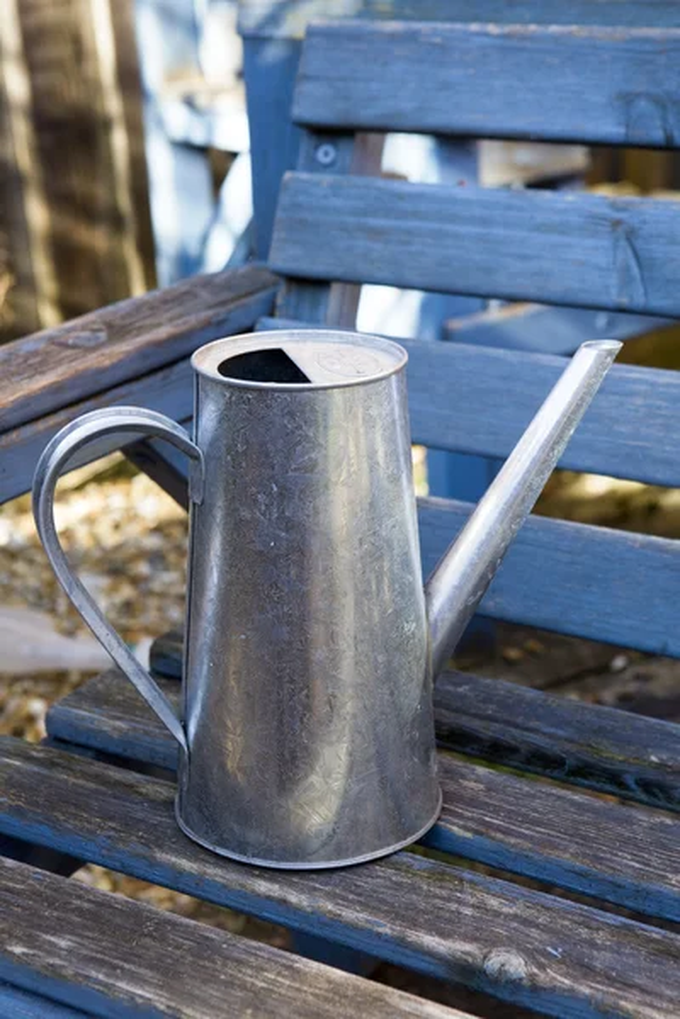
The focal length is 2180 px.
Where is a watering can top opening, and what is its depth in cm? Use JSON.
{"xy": [300, 359], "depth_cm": 115.2}
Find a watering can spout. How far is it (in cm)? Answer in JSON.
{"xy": [510, 500], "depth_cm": 120.3}
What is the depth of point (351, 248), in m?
1.49
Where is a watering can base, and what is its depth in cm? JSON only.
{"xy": [311, 866], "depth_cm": 114.8}
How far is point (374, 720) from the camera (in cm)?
114.6
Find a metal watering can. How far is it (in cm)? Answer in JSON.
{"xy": [315, 591], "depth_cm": 112.1}
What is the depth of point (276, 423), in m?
1.10
